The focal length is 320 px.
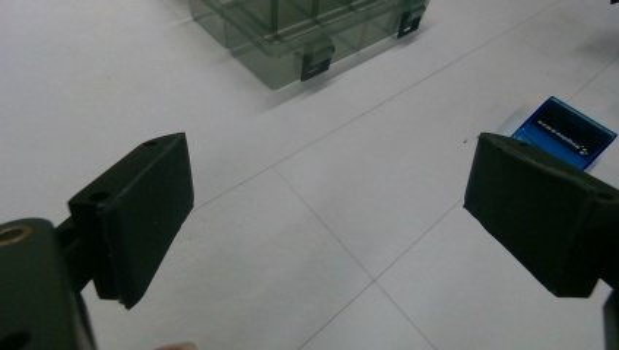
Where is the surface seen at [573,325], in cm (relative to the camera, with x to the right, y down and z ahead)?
(13.9, 8.0, 16.6)

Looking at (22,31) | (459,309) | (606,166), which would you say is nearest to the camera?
(459,309)

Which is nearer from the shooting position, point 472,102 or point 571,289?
point 571,289

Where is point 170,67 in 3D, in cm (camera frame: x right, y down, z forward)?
(-11.1, -8.5, 25.0)

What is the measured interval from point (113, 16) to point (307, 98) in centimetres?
19.6

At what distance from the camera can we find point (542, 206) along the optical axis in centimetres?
7.0

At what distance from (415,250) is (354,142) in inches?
3.31

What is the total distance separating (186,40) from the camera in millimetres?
272

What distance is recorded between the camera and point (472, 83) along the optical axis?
0.278 m

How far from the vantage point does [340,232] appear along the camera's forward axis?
0.598 feet

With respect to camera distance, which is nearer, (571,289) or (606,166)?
(571,289)

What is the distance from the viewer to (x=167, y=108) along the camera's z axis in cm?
22.5

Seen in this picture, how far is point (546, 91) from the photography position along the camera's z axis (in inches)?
11.16

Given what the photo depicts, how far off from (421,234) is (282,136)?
4.34 inches

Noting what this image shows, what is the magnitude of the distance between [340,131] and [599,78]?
276 millimetres

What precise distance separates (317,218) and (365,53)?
17.5cm

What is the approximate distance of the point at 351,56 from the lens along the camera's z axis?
282 mm

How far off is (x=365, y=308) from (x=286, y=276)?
43 mm

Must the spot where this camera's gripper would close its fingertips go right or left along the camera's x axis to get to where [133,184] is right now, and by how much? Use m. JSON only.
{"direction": "left", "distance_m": 0.041}

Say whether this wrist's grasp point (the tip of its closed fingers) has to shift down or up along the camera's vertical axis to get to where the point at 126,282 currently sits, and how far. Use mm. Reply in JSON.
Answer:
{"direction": "down", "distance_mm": 27}

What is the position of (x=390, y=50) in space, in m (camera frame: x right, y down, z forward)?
(0.075, -0.116, 0.294)

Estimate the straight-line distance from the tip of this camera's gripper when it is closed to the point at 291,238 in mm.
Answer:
82

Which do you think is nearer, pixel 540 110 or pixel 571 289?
pixel 571 289

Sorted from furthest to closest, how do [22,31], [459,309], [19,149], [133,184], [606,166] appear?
[22,31], [606,166], [19,149], [459,309], [133,184]

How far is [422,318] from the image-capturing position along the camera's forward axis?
160 millimetres

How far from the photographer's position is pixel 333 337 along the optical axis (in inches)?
5.94

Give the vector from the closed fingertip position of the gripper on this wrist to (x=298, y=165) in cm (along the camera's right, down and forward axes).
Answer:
(-1.2, -0.2, 9.9)
